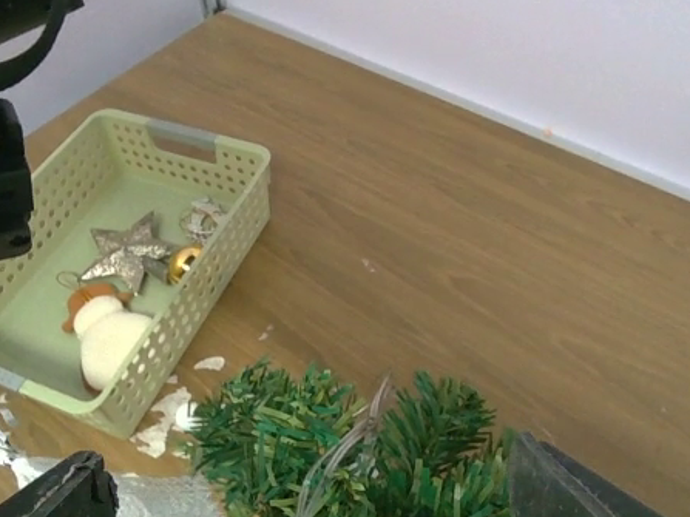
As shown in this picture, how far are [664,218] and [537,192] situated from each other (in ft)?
0.402

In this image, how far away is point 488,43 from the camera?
2.279 feet

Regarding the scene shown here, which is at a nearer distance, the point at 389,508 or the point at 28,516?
the point at 28,516

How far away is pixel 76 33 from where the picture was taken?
0.781 metres

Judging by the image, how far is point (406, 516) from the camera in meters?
0.202

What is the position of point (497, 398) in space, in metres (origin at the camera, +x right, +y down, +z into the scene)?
(0.124, 0.114, 0.497)

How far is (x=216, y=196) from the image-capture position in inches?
24.96

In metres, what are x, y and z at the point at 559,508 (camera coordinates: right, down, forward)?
(0.028, 0.033, 0.080)

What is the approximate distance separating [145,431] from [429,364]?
0.797ft

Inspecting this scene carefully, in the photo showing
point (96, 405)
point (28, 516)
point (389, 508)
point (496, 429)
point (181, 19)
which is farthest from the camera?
point (181, 19)

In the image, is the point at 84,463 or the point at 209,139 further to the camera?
the point at 209,139

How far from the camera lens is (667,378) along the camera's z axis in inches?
19.86

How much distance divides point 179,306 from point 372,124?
34.8 cm

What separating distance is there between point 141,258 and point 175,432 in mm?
182

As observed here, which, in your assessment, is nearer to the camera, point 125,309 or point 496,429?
point 496,429

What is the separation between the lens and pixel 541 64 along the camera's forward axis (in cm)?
67.1

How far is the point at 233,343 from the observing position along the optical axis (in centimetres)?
53.4

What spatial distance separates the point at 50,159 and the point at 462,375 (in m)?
0.435

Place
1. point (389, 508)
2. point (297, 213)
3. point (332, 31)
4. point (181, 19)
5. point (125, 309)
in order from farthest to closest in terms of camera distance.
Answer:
1. point (181, 19)
2. point (332, 31)
3. point (297, 213)
4. point (125, 309)
5. point (389, 508)

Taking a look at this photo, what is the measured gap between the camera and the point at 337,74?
784mm

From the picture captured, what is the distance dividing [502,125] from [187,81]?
404 millimetres

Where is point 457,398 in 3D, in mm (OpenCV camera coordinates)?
(61, 77, 333)

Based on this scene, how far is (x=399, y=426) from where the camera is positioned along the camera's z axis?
0.288 m
